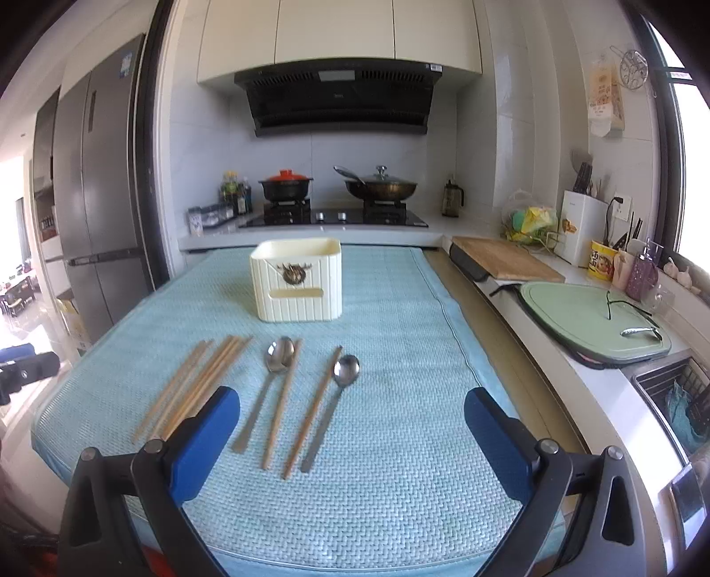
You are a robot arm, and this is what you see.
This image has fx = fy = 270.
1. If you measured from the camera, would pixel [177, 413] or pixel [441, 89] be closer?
pixel [177, 413]
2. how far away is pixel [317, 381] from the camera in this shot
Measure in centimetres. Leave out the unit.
36.1
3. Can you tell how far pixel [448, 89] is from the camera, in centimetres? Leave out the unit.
103.0
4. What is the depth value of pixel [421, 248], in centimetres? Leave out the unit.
92.2
